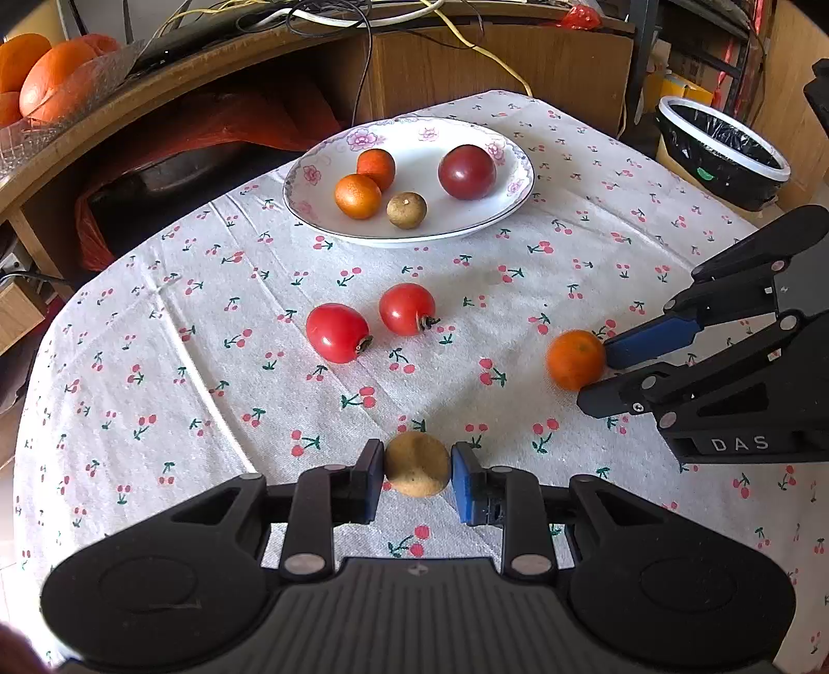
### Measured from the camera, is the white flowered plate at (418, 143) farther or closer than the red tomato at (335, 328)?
farther

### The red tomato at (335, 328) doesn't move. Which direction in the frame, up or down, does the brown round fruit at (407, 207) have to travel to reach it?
down

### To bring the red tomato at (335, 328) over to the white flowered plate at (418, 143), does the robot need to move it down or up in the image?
up

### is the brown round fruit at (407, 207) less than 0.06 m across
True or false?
true

